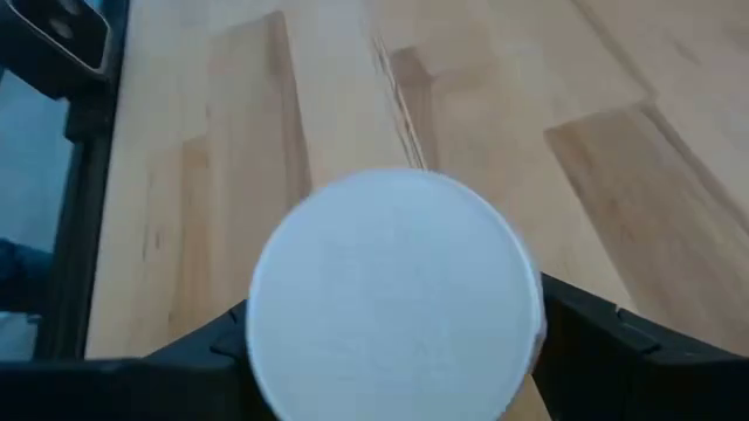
From the lens, the white-capped bottle @ [392, 292] is about 0.062 metres away.
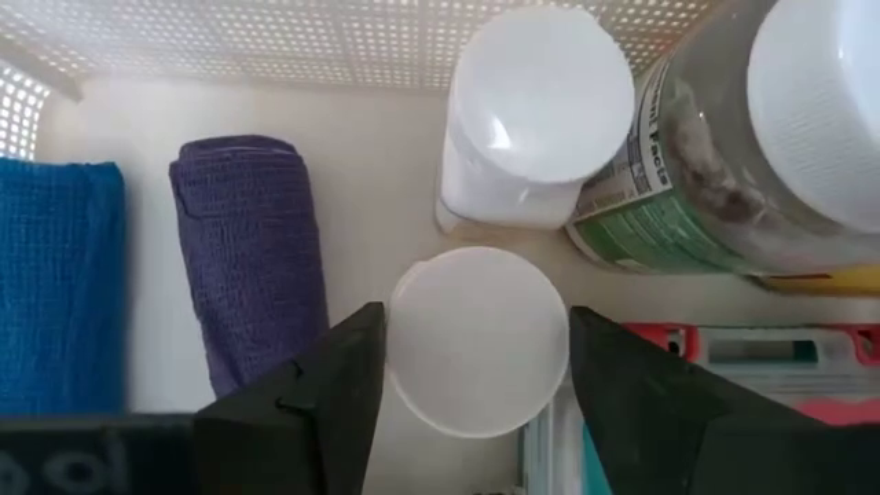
From the lens, the white-capped jar @ [535, 112] is about 0.088 metres away.
